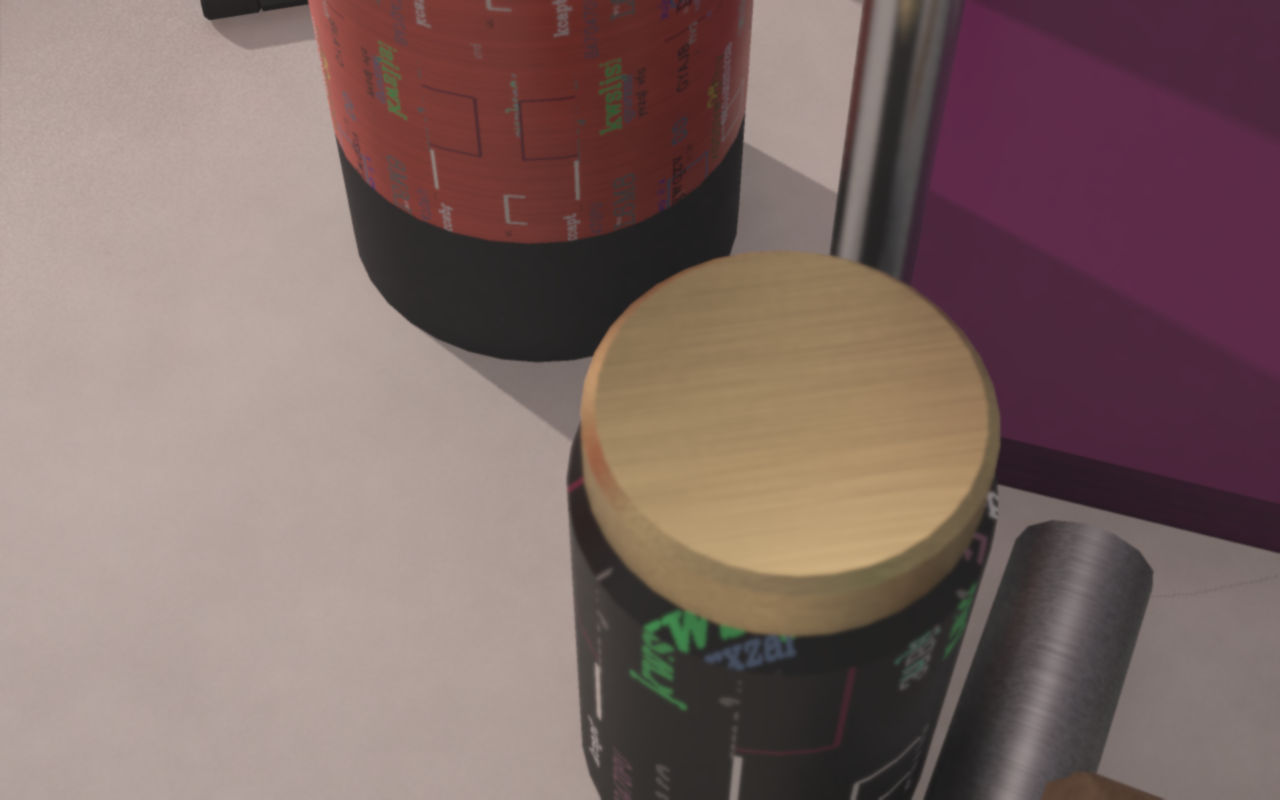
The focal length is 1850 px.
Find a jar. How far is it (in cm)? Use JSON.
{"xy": [776, 532], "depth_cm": 24.8}
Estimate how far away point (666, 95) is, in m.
0.344
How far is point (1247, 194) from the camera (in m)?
0.404
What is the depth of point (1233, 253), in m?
0.394
